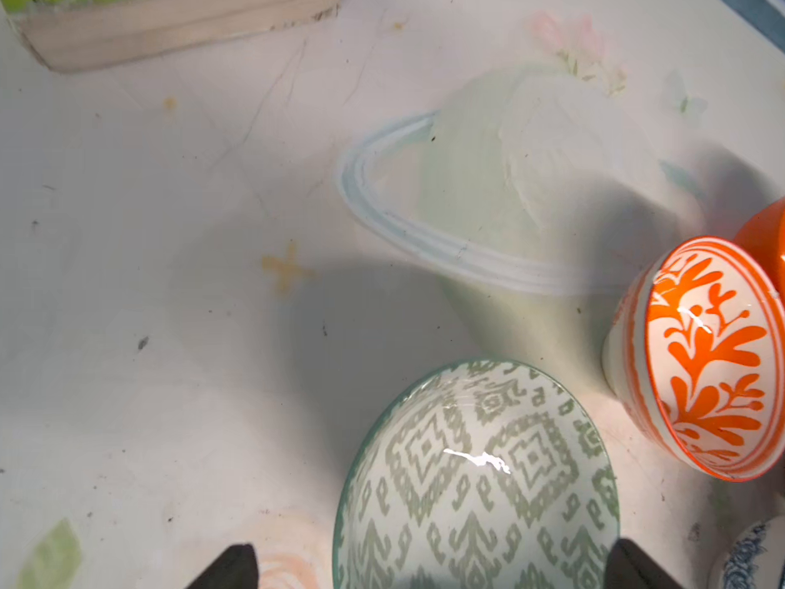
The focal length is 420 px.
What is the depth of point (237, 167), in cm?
19.0
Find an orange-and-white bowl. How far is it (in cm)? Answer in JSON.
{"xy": [699, 357], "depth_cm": 25.3}
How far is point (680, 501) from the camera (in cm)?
26.4
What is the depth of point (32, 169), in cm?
16.1
